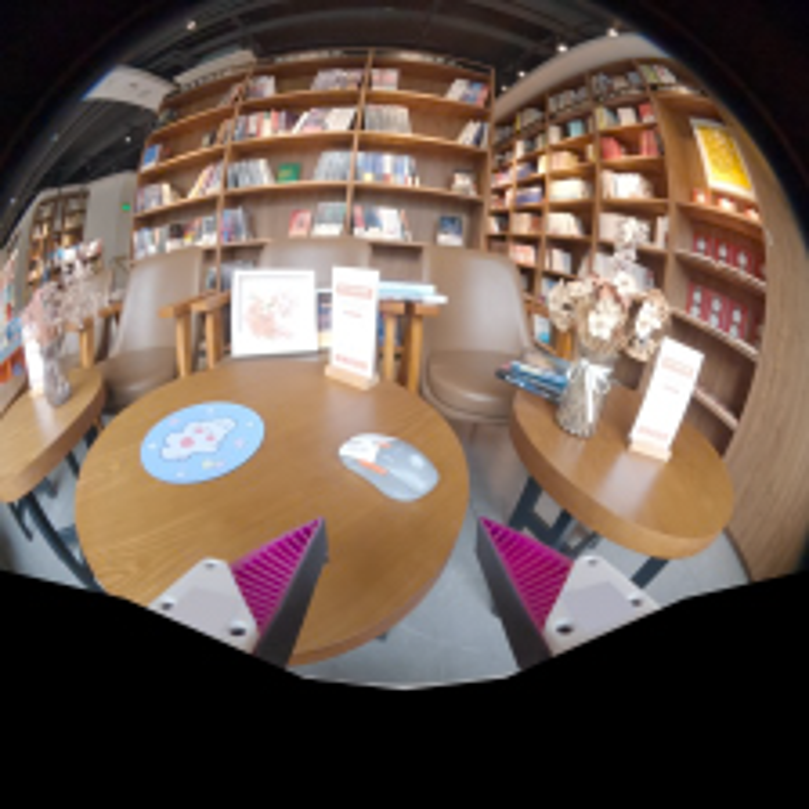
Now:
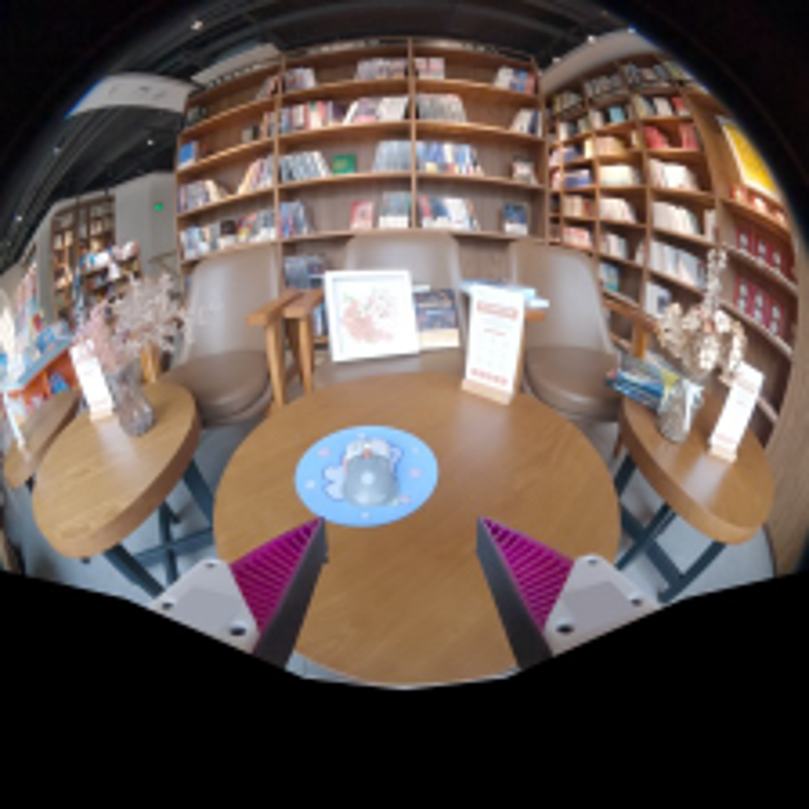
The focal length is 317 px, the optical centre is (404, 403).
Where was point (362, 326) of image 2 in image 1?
[264, 323]
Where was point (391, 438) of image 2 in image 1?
[234, 413]
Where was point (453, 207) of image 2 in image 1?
[386, 218]
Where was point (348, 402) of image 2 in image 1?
[214, 384]
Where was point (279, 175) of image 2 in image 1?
[226, 181]
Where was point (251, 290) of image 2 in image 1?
[176, 289]
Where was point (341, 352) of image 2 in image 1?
[240, 347]
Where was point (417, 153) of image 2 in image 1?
[357, 163]
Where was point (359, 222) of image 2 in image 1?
[296, 230]
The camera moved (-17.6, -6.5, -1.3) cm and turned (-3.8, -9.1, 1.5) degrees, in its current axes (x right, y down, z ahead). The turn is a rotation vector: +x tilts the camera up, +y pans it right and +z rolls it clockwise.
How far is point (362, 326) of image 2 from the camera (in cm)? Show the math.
Match in image 1: (264, 323)
Lens distortion: too large to triangulate
Depth ≈ 98.2 cm
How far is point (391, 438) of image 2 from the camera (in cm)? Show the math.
Match in image 1: (234, 413)
Lens distortion: too large to triangulate
Depth ≈ 50.5 cm
